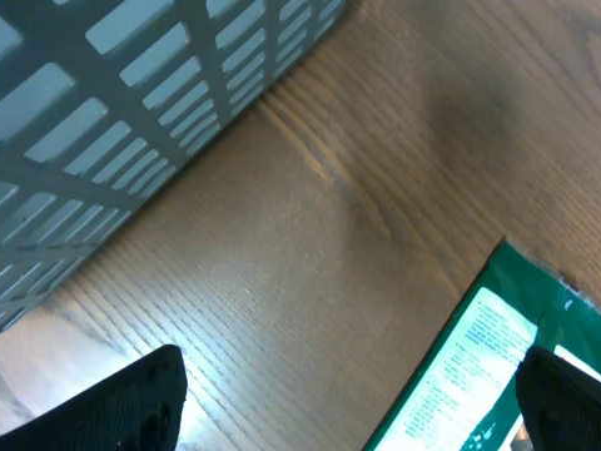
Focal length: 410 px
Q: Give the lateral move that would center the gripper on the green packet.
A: right: 5.1 in
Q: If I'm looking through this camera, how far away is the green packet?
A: 11.9 in
